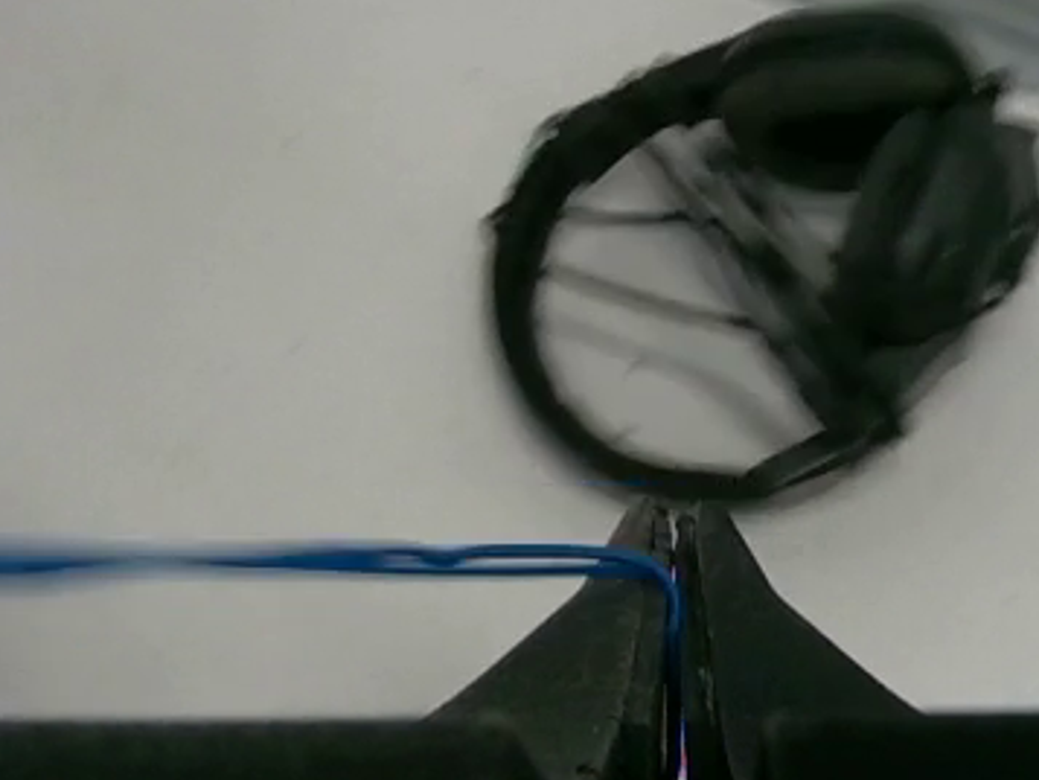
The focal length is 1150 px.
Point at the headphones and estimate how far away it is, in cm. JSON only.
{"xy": [860, 100], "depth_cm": 35.8}
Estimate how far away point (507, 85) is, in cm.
47.7
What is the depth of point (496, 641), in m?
0.36
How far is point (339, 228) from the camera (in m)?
0.45
